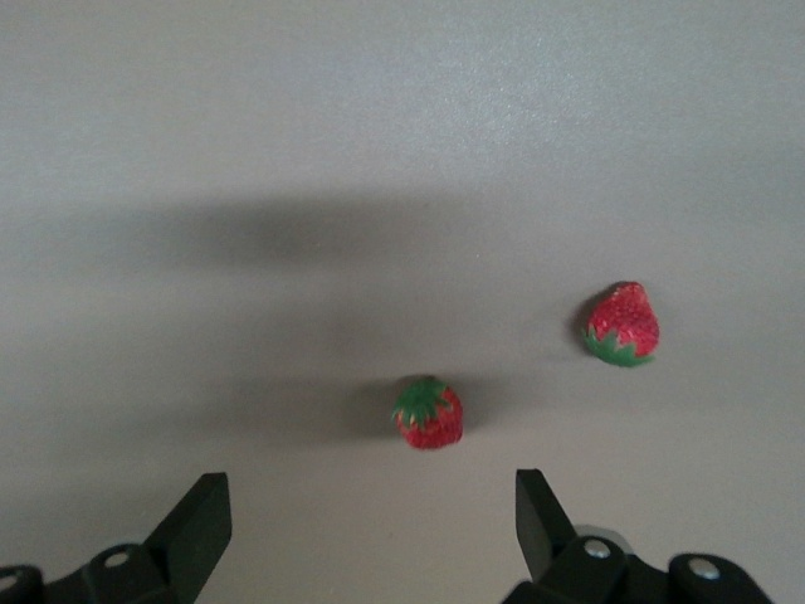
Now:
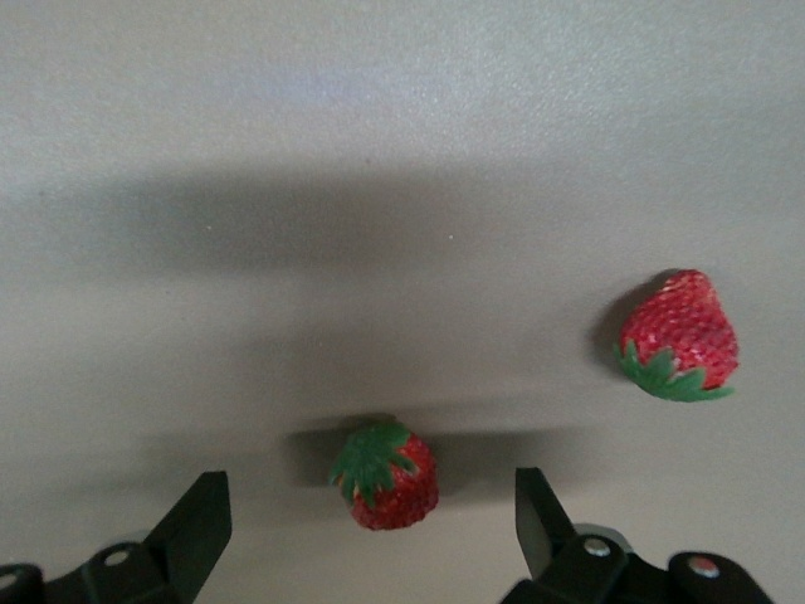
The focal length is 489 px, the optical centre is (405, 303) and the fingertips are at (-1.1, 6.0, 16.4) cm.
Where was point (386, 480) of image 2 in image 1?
[432, 414]
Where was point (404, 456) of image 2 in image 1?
[444, 399]
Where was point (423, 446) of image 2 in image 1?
[454, 394]
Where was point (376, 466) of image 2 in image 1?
[426, 404]
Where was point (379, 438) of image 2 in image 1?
[427, 387]
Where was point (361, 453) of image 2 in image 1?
[415, 396]
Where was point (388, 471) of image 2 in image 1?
[433, 407]
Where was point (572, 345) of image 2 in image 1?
[554, 329]
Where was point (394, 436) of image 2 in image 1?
[436, 386]
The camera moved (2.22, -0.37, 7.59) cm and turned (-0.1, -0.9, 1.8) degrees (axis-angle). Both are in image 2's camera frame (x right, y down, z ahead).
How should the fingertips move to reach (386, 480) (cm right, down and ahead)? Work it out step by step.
Match in image 1: (432, 414)
Lens distortion: small
Without the rotation = (432, 414) rotated by (0.1, 0.9, -1.8) degrees = (443, 412)
Parallax in y = 412 − 480 = -68 px
Pixels from centre = 412 − 303 = 109 px
Depth = (focal length × move down − pixels from centre × move ahead) / parallax = (489 × (-0.37) − 109 × 7.59) / (-68) = (-180.93 − 827.31) / (-68) = -1008.24 / (-68) = 14.8 cm
Right of the camera = (x − centre x) × depth / focal length = (386 − 405) × 14.8 / 489 = -0.6 cm
Down from the camera = (y − centre y) × depth / focal length = (480 − 303) × 14.8 / 489 = 5.4 cm
Offset = (right, down, depth) − fingertips = (-0.6, 5.4, 14.8) − (-1.1, 6.0, 16.4) = (0.5, -0.6, -1.6) cm
Would the fingertips close on that exact spot? yes
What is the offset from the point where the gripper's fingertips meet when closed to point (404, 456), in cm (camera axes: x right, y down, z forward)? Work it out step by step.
Match in image 1: (444, 399)
Lens distortion: small
Without the rotation = (444, 399) rotated by (0.1, 0.9, -1.8) degrees = (455, 397)
Parallax in y = 397 − 456 = -59 px
Pixels from centre = 397 − 303 = 94 px
Depth = (focal length × move down − pixels from centre × move ahead) / parallax = (489 × (-0.37) − 94 × 7.59) / (-59) = (-180.93 − 713.46) / (-59) = -894.39 / (-59) = 15.2 cm
Right of the camera = (x − centre x) × depth / focal length = (404 − 405) × 15.2 / 489 = 0.0 cm
Down from the camera = (y − centre y) × depth / focal length = (456 − 303) × 15.2 / 489 = 4.8 cm
Offset = (right, down, depth) − fingertips = (0.0, 4.8, 15.2) − (-1.1, 6.0, 16.4) = (1.1, -1.2, -1.2) cm
Would the fingertips close on that exact spot? maybe
